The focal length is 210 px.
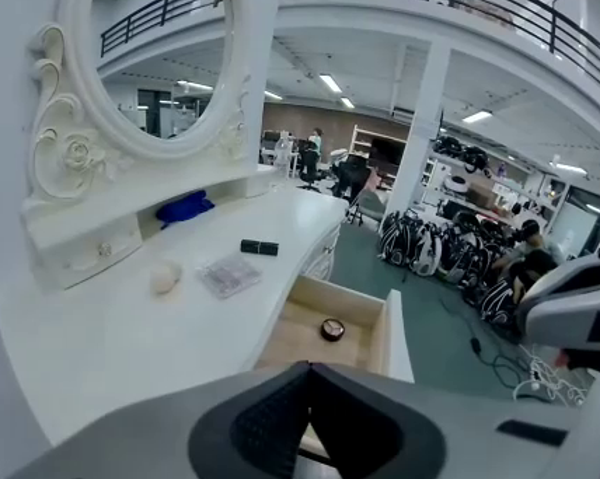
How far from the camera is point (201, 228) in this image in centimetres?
47.2

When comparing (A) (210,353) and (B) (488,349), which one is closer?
(A) (210,353)

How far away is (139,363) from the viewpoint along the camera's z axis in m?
0.18

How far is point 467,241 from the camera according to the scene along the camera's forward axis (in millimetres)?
1937

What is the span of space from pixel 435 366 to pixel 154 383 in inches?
57.26

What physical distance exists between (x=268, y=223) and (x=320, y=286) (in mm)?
215

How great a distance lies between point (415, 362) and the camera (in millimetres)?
1055

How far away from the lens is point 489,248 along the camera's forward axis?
1.98 metres

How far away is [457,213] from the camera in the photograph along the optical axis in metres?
2.52

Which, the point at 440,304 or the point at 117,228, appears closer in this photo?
the point at 117,228

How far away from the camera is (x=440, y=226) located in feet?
7.03

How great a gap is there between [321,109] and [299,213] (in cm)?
506.6

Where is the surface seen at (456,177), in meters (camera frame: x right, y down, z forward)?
(1.955, -0.824, 2.274)

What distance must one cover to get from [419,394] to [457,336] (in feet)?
5.82

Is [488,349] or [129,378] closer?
[129,378]

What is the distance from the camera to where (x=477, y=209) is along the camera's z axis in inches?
87.35

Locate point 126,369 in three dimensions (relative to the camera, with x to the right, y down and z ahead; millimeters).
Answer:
(-192, 138, 169)

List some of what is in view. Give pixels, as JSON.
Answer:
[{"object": "ornate oval mirror", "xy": [160, 34]}]
